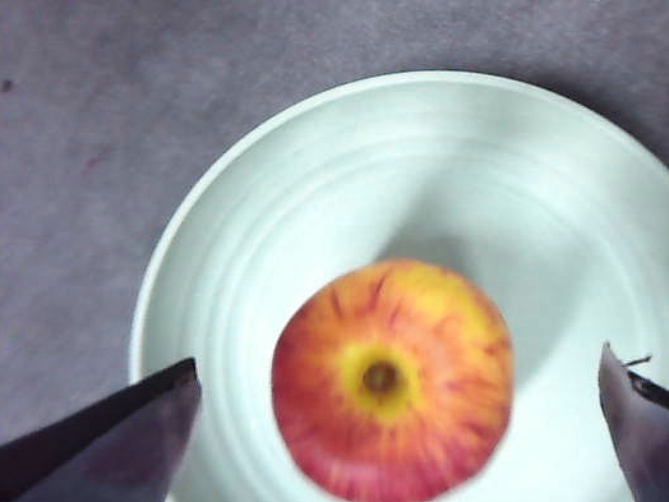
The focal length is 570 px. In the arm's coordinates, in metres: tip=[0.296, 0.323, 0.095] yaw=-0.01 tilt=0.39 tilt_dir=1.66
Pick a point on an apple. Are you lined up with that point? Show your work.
Apple: pixel (391, 373)
Spot straight below the gripper: (407, 366)
Error right in the image: about -0.005 m
Error up in the image: about -0.002 m
Image right, in the arm's axes = (cos(yaw), sin(yaw)) = (cos(-0.01), sin(-0.01)) = (1.000, -0.010)
Image up, in the arm's axes = (-sin(yaw), cos(yaw)) = (0.010, 1.000)
Move = error right * image right + error up * image up = -0.005 * (1.000, -0.010) + (-0.002) * (0.010, 1.000) = (-0.005, -0.002) m
Target = tip + move = (0.296, 0.323) + (-0.005, -0.002) = (0.291, 0.321) m
Distance to move = sqrt((-0.005)^2 + (-0.002)^2) = 0.005 m
Lined up (within 0.02 m)? 0.005 < 0.02, so yes
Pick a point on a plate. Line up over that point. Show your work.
Plate: pixel (488, 176)
Spot straight below the gripper: (407, 366)
Error right in the image: about 0.025 m
Error up in the image: about 0.058 m
Image right, in the arm's axes = (cos(yaw), sin(yaw)) = (cos(-0.01), sin(-0.01)) = (1.000, -0.010)
Image up, in the arm's axes = (-sin(yaw), cos(yaw)) = (0.010, 1.000)
Move = error right * image right + error up * image up = 0.025 * (1.000, -0.010) + 0.058 * (0.010, 1.000) = (0.026, 0.058) m
Target = tip + move = (0.296, 0.323) + (0.026, 0.058) = (0.322, 0.381) m
Distance to move = sqrt(0.026^2 + 0.058^2) = 0.064 m
Lined up to begin with (within 0.02 m)? 0.064 >= 0.02, so no
